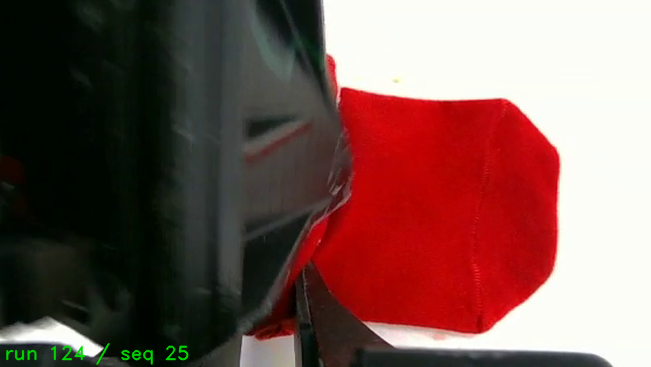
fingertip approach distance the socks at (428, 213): 0.02 m.
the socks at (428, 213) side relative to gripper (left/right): Right.
